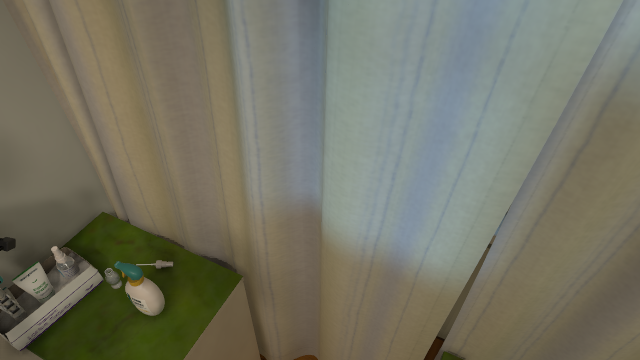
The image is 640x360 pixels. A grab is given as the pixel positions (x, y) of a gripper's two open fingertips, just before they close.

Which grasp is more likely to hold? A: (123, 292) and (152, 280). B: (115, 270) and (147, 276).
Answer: B

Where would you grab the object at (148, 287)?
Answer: [[121, 282], [149, 271]]

